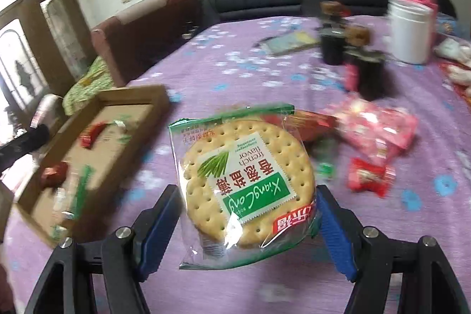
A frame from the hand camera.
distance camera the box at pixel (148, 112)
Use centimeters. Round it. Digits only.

30

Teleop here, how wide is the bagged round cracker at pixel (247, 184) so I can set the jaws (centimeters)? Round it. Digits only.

7

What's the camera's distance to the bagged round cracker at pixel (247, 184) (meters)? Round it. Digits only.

0.11

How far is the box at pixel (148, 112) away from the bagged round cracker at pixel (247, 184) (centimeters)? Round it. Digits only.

25

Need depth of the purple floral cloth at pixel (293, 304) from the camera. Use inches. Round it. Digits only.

5

